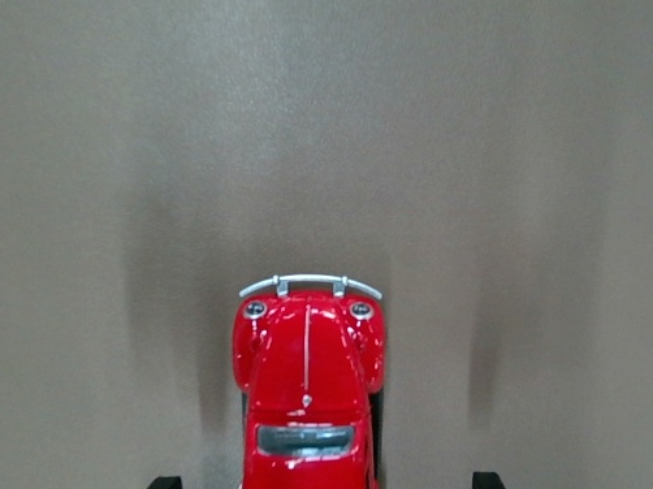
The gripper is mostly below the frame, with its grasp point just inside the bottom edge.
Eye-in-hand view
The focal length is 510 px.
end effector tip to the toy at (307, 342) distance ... 54 millimetres
